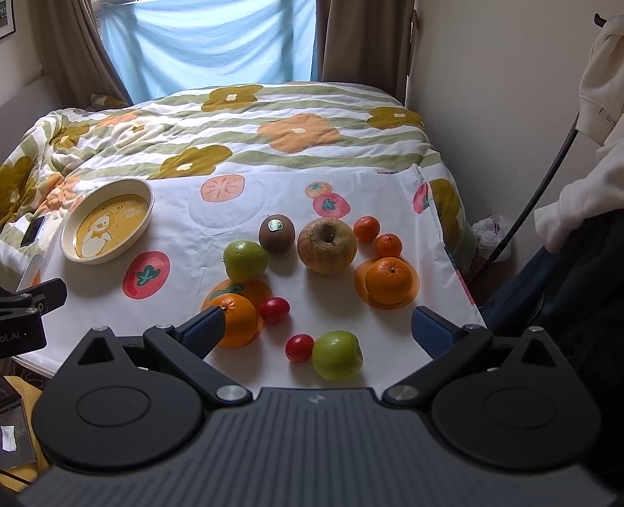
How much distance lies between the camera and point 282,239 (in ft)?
1.250

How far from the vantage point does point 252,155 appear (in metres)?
0.874

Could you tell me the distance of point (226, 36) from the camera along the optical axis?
51.15 inches

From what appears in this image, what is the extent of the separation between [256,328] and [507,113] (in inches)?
36.59

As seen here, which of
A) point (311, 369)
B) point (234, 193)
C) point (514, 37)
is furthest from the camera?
point (514, 37)

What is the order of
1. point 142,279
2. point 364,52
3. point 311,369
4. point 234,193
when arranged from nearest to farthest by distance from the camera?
point 311,369, point 142,279, point 234,193, point 364,52

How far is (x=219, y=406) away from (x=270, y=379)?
26.0cm

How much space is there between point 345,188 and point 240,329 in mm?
308

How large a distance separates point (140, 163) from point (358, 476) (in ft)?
3.630

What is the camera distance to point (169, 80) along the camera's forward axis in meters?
1.422

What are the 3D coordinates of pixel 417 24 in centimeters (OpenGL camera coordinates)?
(51.8, 109.2, -111.3)

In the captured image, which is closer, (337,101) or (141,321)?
(141,321)

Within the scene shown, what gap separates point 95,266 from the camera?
0.367m

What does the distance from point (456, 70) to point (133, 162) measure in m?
1.304

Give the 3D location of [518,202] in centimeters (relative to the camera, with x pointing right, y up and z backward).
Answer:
(62.7, 11.5, -73.4)

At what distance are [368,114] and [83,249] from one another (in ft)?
3.578

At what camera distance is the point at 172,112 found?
44.54 inches

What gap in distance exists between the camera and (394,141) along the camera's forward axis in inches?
36.54

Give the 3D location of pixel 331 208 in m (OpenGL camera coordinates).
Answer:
(0.026, 0.049, -0.465)

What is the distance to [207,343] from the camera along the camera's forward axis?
0.108 meters

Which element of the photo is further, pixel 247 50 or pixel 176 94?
pixel 247 50

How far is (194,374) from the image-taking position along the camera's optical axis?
63 mm

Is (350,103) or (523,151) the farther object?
(350,103)
